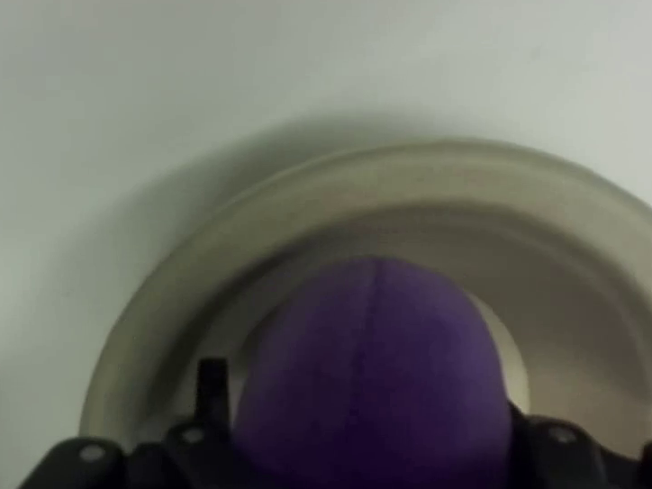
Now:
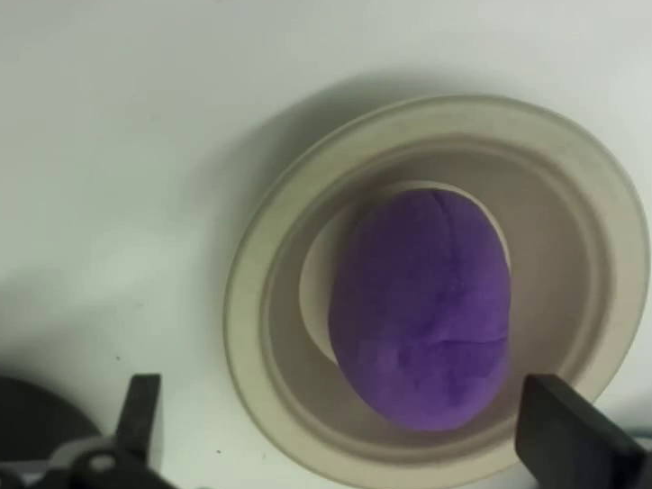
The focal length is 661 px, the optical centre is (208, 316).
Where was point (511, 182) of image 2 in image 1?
[527, 281]
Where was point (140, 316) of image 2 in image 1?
out of view
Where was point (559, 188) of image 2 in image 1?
[602, 297]
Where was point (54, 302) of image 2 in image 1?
out of view
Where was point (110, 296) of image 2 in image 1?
out of view
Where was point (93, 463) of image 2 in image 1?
on the gripper
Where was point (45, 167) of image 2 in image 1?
out of view
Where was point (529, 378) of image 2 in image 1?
on the gripper
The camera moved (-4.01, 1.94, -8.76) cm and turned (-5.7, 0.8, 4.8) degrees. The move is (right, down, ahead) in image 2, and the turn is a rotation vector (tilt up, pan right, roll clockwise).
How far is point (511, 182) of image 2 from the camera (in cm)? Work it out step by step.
In image 1: (527, 281)
Lens distortion: small
With the camera's turn undone = (527, 281) rotated by (5.7, -0.8, -4.8) degrees = (513, 189)
Shift in y = 189 - 182 = 7 px, too small to triangulate
Depth ~ 24.5 cm
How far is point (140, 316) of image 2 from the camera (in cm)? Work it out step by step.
In image 1: out of view, so can't triangulate
Depth ~ 27.9 cm
